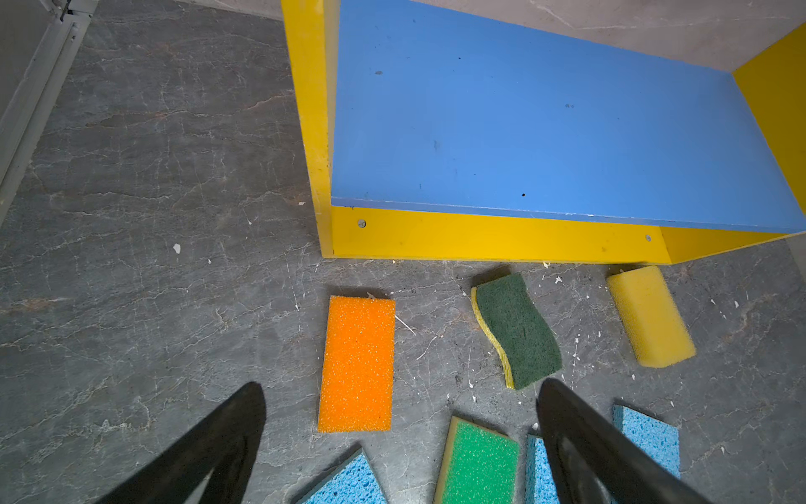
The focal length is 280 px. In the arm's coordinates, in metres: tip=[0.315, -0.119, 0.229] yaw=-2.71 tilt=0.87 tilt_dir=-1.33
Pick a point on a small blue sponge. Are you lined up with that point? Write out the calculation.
Small blue sponge: pixel (351, 485)
Where the gripper would land if it went straight down: (359, 376)
Error right in the image ≈ -0.002 m
Error up in the image ≈ -0.084 m
Image right, in the arm's axes = (cos(yaw), sin(yaw)) = (cos(-2.71), sin(-2.71)) = (-0.908, -0.418)
Image up, in the arm's axes = (-sin(yaw), cos(yaw)) = (0.418, -0.908)
Move = error right × image right + error up × image up = -0.002 × (-0.908, -0.418) + (-0.084) × (0.418, -0.908) = (-0.033, 0.077) m
Goal = tip + move = (0.315, -0.119) + (-0.033, 0.077) = (0.282, -0.042) m
Length of the move = √((-0.033)² + 0.077²) = 0.084 m
Lined up (within 0.02 m)? 0.084 ≥ 0.02, so no
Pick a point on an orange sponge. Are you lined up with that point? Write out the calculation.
Orange sponge: pixel (359, 345)
Where the gripper would land if it went straight down: (359, 376)
Error right in the image ≈ -0.001 m
Error up in the image ≈ 0.027 m
Image right, in the arm's axes = (cos(yaw), sin(yaw)) = (cos(-2.71), sin(-2.71)) = (-0.908, -0.418)
Image up, in the arm's axes = (-sin(yaw), cos(yaw)) = (0.418, -0.908)
Move = error right × image right + error up × image up = -0.001 × (-0.908, -0.418) + 0.027 × (0.418, -0.908) = (0.012, -0.024) m
Goal = tip + move = (0.315, -0.119) + (0.012, -0.024) = (0.327, -0.143) m
Length of the move = √(0.012² + (-0.024)²) = 0.027 m
Lined up (within 0.02 m)? 0.027 ≥ 0.02, so no
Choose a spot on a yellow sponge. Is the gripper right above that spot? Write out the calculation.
Yellow sponge: pixel (645, 303)
Where the gripper would land if it went straight down: (359, 376)
Error right in the image ≈ 0.361 m
Error up in the image ≈ 0.075 m
Image right, in the arm's axes = (cos(yaw), sin(yaw)) = (cos(-2.71), sin(-2.71)) = (-0.908, -0.418)
Image up, in the arm's axes = (-sin(yaw), cos(yaw)) = (0.418, -0.908)
Move = error right × image right + error up × image up = 0.361 × (-0.908, -0.418) + 0.075 × (0.418, -0.908) = (-0.296, -0.219) m
Goal = tip + move = (0.315, -0.119) + (-0.296, -0.219) = (0.019, -0.338) m
Length of the move = √((-0.296)² + (-0.219)²) = 0.368 m
Lined up (within 0.02 m)? 0.368 ≥ 0.02, so no
